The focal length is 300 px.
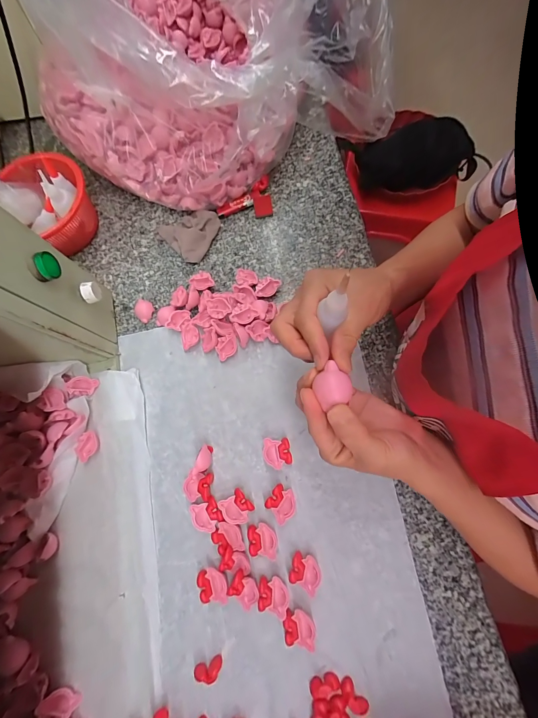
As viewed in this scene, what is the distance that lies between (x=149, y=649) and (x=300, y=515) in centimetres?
22.0

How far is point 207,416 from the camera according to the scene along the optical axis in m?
0.395

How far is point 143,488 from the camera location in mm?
381

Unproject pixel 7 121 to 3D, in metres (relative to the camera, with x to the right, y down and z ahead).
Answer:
(-0.486, -0.440, 0.555)

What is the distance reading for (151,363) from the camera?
1.387 feet

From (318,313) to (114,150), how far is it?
1.364 feet

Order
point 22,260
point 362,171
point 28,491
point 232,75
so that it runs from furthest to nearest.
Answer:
point 362,171 > point 232,75 > point 28,491 > point 22,260

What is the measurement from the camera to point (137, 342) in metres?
0.433

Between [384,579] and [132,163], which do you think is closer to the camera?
[384,579]

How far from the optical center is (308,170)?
0.484 metres

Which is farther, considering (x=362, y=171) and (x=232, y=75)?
(x=362, y=171)

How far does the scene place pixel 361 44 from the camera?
460 millimetres

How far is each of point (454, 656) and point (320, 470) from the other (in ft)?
0.734

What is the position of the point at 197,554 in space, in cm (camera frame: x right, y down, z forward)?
(-8.6, 23.3, 35.8)

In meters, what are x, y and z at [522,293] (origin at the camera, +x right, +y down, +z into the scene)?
(0.172, -0.044, 0.203)

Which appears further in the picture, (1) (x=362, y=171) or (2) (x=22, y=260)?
(1) (x=362, y=171)

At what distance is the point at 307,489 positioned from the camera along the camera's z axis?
0.365 m

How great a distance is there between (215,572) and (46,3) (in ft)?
2.229

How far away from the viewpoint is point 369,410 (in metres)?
0.269

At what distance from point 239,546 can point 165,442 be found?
0.155 meters

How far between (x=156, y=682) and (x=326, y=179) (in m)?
0.692

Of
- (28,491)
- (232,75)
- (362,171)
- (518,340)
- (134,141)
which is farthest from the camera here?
(362,171)

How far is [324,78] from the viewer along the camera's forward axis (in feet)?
1.426
